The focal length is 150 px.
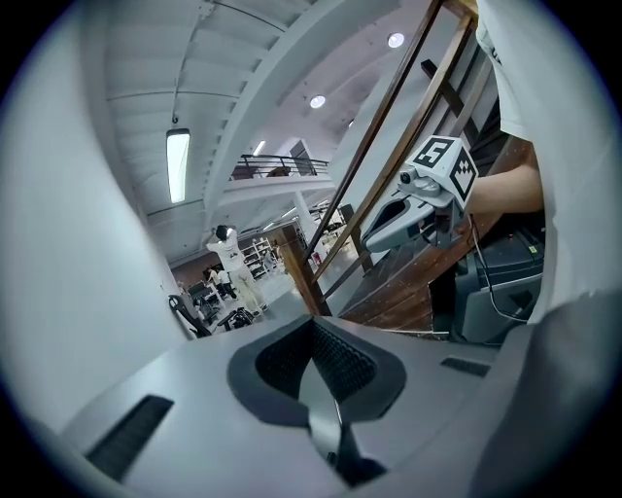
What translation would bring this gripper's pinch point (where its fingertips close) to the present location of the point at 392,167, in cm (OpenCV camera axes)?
(42.0, -46.9, 55.0)

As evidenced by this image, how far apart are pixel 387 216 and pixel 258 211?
5288mm

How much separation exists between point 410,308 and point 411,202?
1.138 meters

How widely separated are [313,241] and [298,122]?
3.990 meters

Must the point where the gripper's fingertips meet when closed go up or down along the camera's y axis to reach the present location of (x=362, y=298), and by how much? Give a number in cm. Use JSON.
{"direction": "down", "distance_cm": 44.2}

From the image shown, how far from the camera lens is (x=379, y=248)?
0.179 m

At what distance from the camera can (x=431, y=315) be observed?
0.847 metres

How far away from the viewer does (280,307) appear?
2.796 m

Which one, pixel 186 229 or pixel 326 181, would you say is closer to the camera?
pixel 186 229

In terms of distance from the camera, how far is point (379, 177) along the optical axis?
716mm

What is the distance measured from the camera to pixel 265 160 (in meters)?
4.014

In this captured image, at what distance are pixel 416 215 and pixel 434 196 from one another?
0.036 m

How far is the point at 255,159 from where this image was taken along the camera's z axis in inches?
148.36

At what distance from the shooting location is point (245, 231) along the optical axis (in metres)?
5.326

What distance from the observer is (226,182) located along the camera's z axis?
6.843 ft

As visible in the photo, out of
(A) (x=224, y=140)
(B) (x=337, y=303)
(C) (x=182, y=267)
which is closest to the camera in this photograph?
(A) (x=224, y=140)

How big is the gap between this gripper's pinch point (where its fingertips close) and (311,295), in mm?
1388

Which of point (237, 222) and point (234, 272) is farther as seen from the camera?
point (237, 222)

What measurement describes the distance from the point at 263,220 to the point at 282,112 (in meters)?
3.566

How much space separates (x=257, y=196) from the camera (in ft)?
11.130

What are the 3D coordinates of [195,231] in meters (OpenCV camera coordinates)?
(-3.685, -0.466, 3.974)

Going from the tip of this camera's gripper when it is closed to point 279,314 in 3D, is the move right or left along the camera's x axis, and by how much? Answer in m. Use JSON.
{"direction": "left", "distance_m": 0.590}

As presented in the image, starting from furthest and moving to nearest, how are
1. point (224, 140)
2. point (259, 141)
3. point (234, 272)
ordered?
point (259, 141) → point (234, 272) → point (224, 140)

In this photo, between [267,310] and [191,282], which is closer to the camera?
[267,310]

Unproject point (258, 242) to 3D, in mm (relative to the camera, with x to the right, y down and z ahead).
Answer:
(-1991, -145, 5321)

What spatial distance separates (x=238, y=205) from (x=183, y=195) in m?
2.605

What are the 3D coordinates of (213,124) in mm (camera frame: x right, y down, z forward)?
(-1038, -1306, 1107)
